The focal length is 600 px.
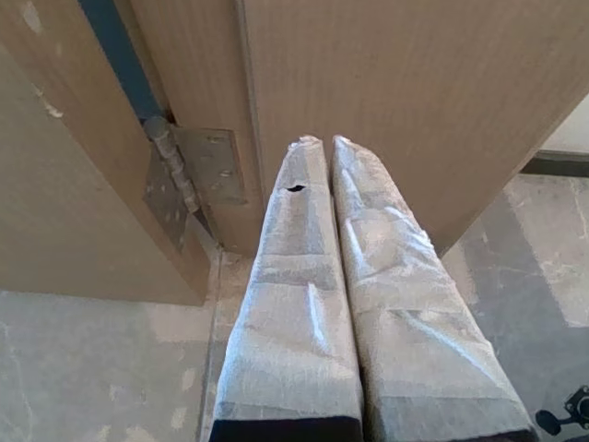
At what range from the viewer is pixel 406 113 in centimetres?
35.9

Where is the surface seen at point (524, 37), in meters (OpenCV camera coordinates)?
(0.108, -0.087, 0.282)

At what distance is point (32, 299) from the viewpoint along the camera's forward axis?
0.705 m

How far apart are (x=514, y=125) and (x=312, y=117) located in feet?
0.400

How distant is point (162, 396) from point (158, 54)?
450 mm

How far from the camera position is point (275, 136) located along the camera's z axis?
0.399 m

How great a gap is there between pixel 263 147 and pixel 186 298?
297 mm

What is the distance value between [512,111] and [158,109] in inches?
8.55

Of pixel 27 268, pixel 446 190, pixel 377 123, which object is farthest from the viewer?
pixel 27 268

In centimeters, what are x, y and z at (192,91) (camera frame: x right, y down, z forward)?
(-6.5, -8.2, 37.4)

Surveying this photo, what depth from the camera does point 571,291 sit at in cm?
73.7

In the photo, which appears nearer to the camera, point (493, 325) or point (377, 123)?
point (377, 123)

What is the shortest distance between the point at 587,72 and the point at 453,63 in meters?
0.068

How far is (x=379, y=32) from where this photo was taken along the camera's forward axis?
0.939ft

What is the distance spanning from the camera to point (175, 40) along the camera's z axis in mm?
324

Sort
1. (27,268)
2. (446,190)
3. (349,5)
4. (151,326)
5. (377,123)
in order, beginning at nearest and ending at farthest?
1. (349,5)
2. (377,123)
3. (446,190)
4. (27,268)
5. (151,326)

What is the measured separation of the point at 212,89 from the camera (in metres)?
0.368

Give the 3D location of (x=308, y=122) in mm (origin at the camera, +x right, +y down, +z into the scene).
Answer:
(9, -63, 379)

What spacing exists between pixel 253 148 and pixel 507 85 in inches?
7.17

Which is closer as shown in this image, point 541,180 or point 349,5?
point 349,5

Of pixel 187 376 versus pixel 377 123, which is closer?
pixel 377 123

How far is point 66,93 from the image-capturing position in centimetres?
27.1

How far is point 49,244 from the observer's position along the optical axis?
1.567 feet
